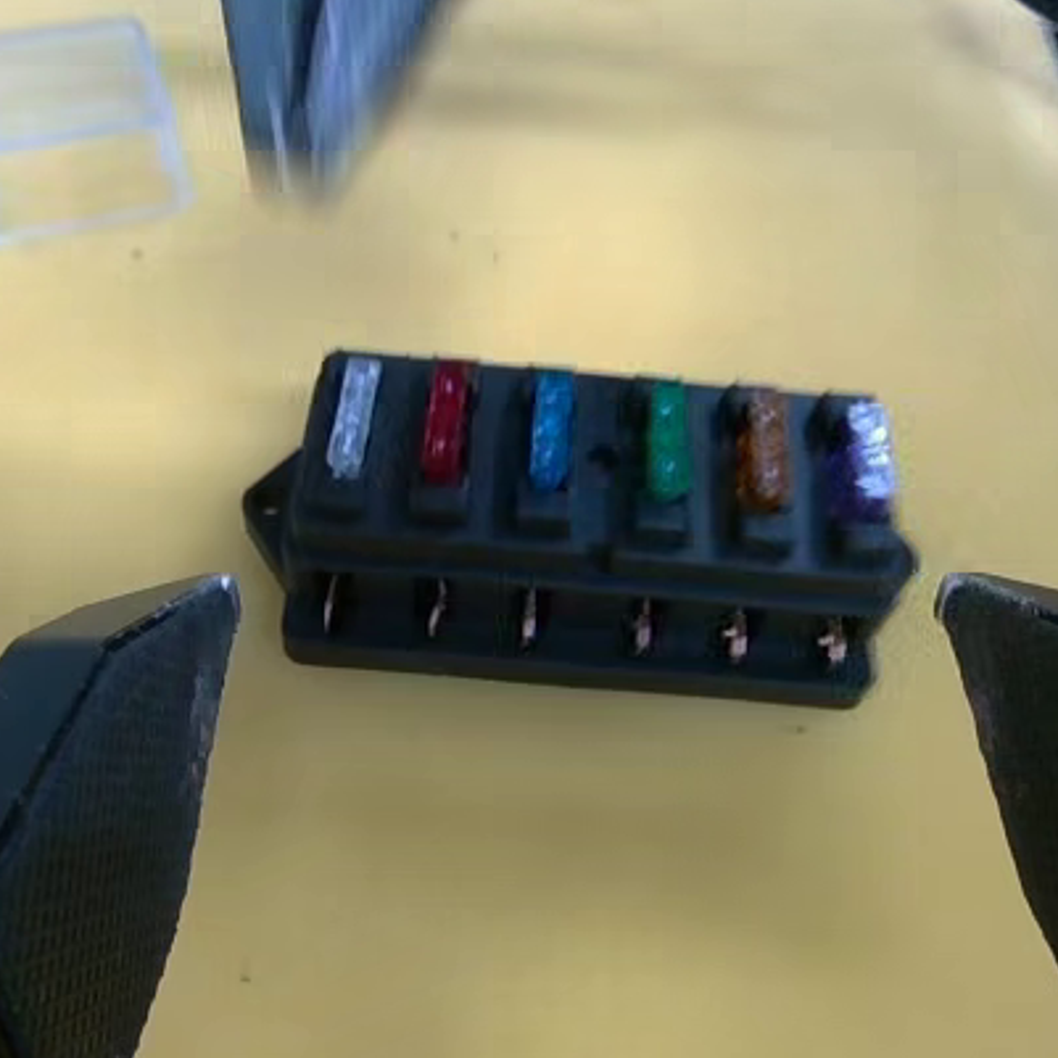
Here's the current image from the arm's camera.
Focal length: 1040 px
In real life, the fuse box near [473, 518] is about 10.5 cm long.
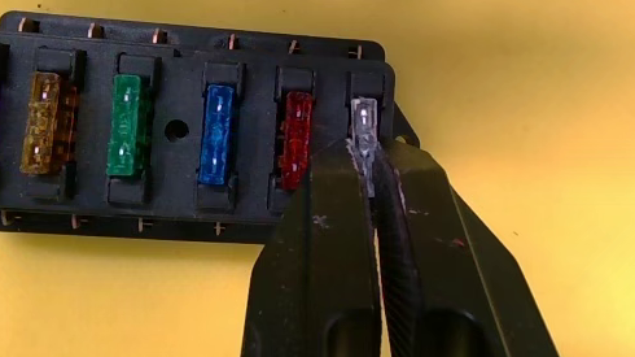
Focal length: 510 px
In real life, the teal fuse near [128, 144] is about 2.0 cm long.
